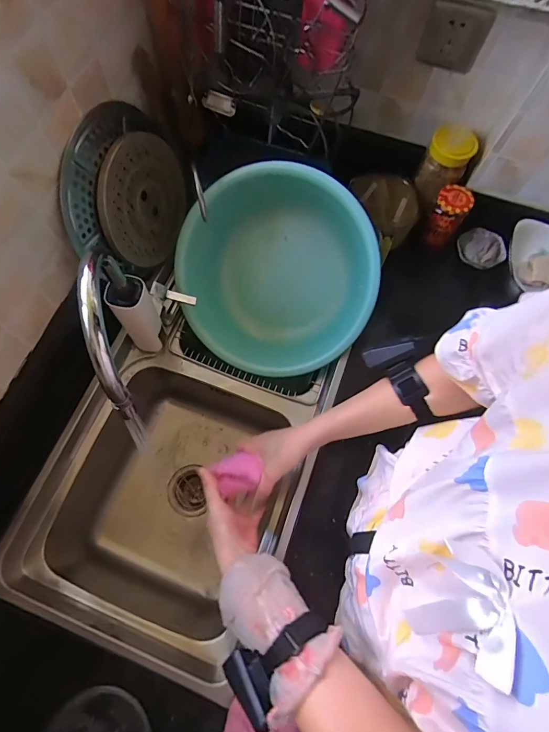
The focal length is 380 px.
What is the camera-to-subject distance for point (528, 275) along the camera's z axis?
2.333ft

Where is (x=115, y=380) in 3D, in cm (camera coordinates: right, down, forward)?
(-17.8, 1.6, 41.9)

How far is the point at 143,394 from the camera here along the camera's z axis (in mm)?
908

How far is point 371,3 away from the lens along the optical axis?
1.816 feet

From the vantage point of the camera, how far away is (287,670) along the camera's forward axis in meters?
0.39

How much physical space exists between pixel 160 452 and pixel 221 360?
1.001 ft

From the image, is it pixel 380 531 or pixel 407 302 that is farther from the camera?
pixel 407 302

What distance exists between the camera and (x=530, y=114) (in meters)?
0.61

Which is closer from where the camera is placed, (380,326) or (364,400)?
(364,400)

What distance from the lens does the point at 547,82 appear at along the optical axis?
1.836 feet

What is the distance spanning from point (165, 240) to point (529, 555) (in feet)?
2.36

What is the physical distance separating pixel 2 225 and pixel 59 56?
229 millimetres

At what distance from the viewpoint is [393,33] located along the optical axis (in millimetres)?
606

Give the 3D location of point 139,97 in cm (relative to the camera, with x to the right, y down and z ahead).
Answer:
(-22.9, -45.6, 62.7)

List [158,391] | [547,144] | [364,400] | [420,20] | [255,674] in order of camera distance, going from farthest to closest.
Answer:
[158,391] > [547,144] > [420,20] > [364,400] > [255,674]

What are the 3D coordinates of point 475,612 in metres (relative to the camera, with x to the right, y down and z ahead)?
(0.140, 0.172, 0.280)

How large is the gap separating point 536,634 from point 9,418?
82.4 centimetres

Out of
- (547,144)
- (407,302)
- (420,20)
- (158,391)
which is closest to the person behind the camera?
(420,20)

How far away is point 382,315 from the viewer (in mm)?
1095

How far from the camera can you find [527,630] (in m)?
0.25

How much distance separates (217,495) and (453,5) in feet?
2.59

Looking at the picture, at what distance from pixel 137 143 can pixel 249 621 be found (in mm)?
705

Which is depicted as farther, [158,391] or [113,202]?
[158,391]
